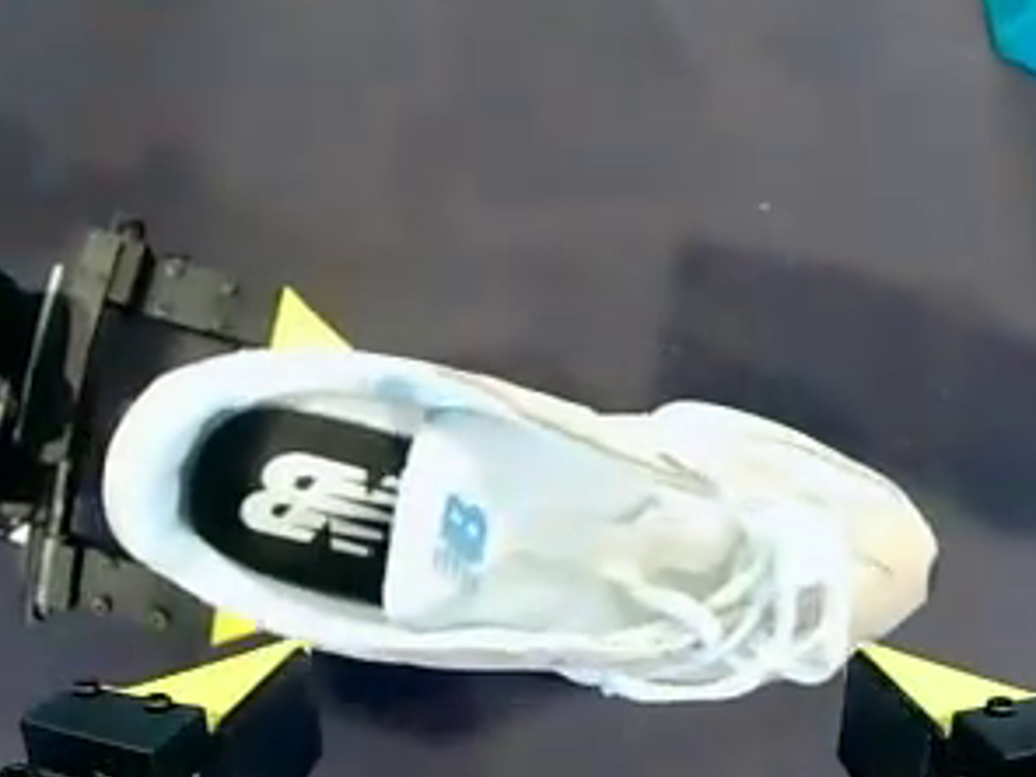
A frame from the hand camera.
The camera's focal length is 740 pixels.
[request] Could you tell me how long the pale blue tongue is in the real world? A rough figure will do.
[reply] Around 9 cm, longest side.
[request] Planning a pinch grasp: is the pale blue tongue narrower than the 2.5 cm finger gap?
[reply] no
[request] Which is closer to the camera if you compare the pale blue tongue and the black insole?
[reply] Looks like the pale blue tongue.
